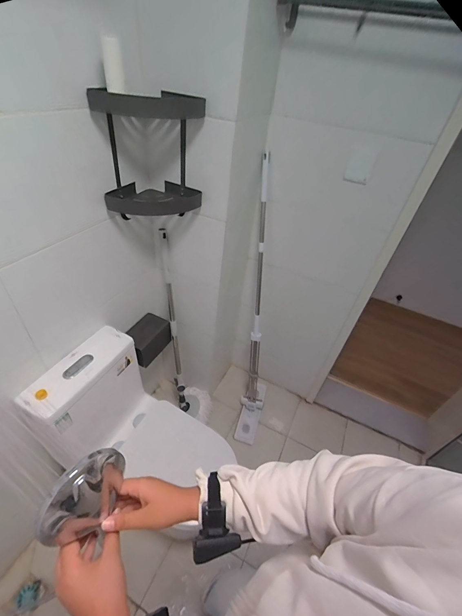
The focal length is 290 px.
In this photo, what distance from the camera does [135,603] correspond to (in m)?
1.09

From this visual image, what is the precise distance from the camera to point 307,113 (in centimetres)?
114.5

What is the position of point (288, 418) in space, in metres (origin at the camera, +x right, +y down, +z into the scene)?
(0.375, 0.718, 1.874)

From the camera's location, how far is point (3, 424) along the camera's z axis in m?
0.95

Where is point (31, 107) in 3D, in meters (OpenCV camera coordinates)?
(-0.462, -0.465, 0.668)

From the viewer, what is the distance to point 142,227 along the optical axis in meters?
1.10

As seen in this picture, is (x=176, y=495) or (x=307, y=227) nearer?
(x=176, y=495)

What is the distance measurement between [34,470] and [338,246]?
1415 mm

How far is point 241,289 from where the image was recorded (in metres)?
1.56

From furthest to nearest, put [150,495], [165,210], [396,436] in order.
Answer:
[396,436] > [165,210] > [150,495]

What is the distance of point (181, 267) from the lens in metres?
1.20

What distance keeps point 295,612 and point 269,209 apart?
117.1 centimetres

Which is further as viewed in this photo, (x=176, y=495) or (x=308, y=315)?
(x=308, y=315)

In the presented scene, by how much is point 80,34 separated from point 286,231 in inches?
37.19

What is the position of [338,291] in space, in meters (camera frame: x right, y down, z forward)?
(0.508, -0.080, 1.361)

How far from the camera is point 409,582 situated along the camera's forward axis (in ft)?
0.71

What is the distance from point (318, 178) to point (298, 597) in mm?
1159

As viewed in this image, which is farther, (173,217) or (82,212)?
(173,217)

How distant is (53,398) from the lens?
0.87m

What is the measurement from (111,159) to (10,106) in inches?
10.31

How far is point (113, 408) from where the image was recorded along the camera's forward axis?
1260 mm

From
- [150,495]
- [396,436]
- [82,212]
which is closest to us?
[150,495]

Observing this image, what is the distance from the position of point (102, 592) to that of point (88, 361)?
0.71 meters
